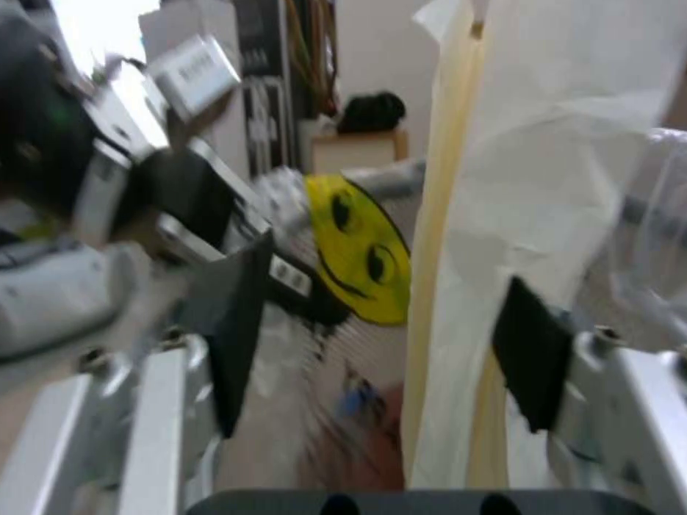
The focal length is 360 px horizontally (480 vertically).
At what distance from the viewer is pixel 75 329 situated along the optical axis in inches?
44.44

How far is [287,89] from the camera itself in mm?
2434

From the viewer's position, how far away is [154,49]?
1.86 metres

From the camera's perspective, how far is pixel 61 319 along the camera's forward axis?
43.07 inches

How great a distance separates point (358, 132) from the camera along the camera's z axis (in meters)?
1.54

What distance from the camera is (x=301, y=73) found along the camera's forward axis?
2560mm

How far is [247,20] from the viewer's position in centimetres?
257.8

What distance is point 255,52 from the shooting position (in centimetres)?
257.5
